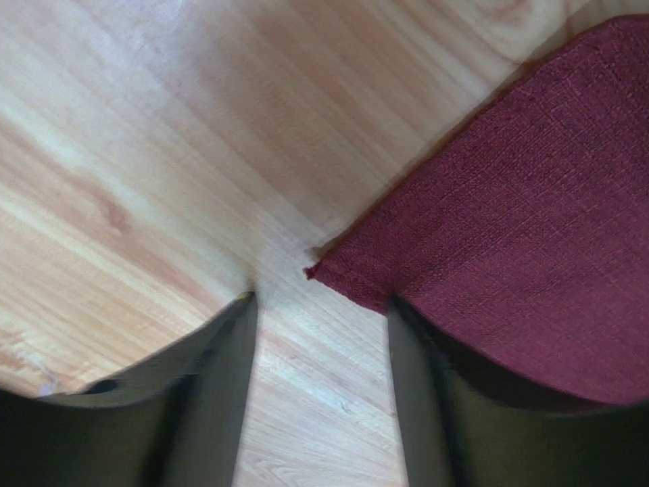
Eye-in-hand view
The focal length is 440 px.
Input: Does the cloth at [554, 235] lie left or right of the jaws? Tell me briefly.
Output: Aligning the TCP with the cloth at [554, 235] requires a shift to the right.
Input: What's the depth to the cloth at [554, 235]? Measure in m. Tell me briefly.
Output: The range from the camera to the cloth at [554, 235] is 0.130 m.
